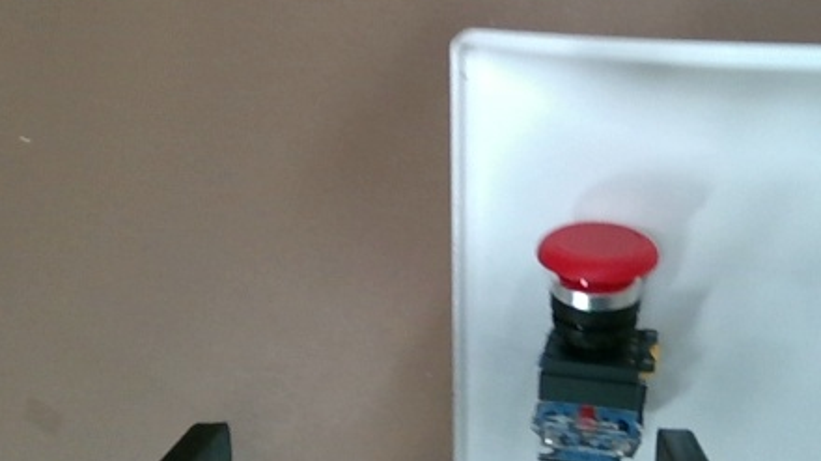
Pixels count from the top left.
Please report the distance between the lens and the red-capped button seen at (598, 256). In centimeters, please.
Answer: 22.7 centimeters
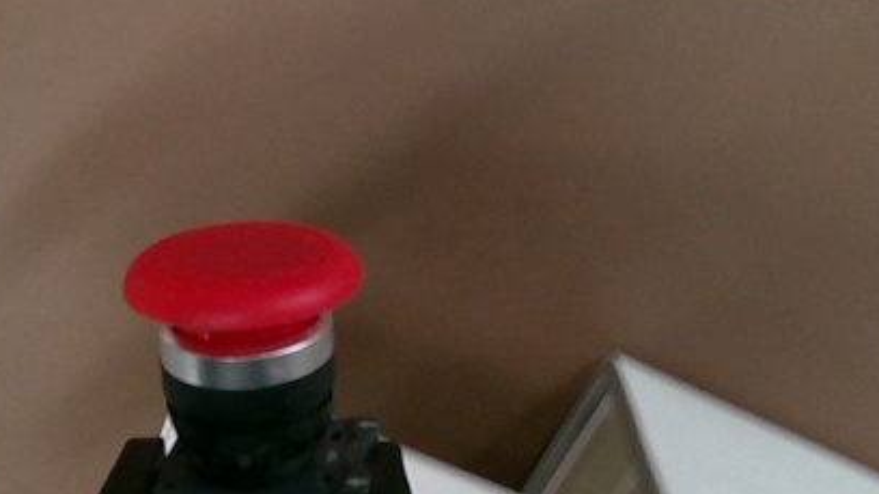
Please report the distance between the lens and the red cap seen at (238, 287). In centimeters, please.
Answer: 12.9 centimeters
